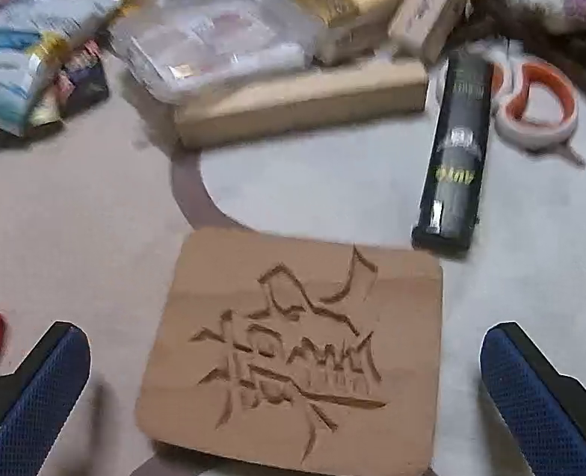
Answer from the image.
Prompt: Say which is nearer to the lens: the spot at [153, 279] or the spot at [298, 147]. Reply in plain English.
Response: Looking at the spot at [153, 279] and the spot at [298, 147], the camera sits closer to the spot at [153, 279].

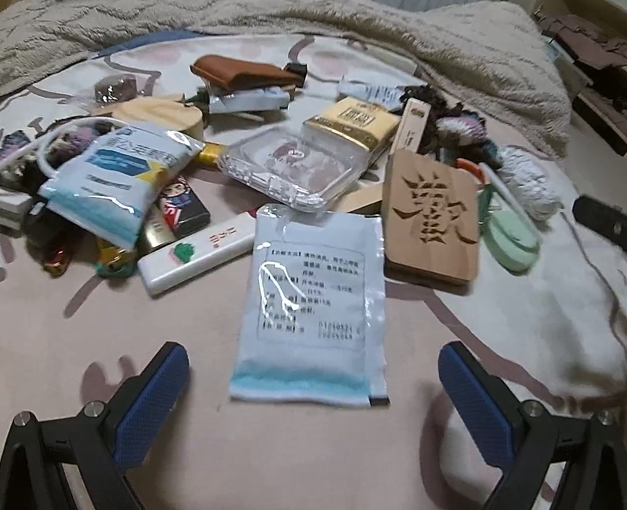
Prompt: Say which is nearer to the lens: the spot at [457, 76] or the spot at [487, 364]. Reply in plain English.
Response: Looking at the spot at [457, 76] and the spot at [487, 364], the camera sits closer to the spot at [487, 364].

